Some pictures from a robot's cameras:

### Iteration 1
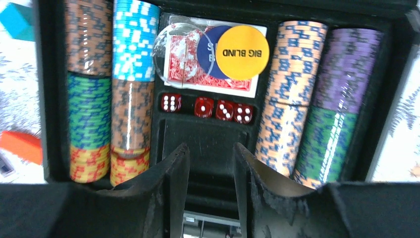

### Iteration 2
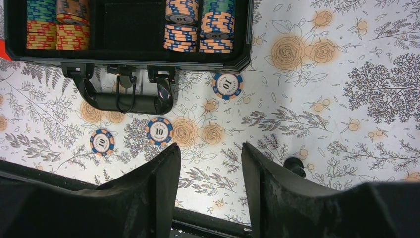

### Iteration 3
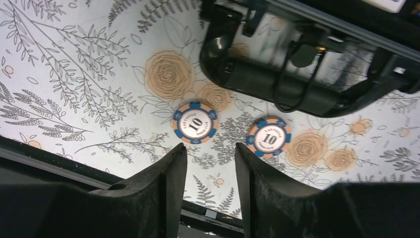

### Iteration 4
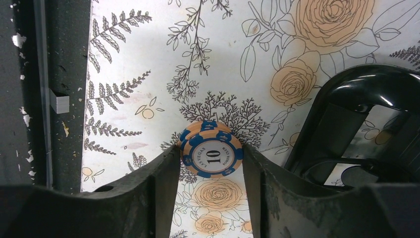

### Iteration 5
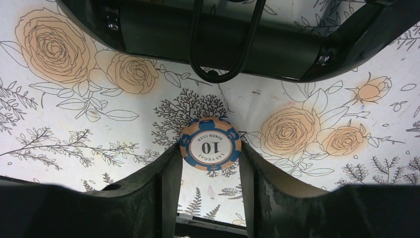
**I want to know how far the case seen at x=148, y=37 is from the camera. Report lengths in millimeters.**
93

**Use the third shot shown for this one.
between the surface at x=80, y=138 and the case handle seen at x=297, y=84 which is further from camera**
surface at x=80, y=138

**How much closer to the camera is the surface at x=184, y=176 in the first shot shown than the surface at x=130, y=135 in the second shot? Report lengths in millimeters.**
192

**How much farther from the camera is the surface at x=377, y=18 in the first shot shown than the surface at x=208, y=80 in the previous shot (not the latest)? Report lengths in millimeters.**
44

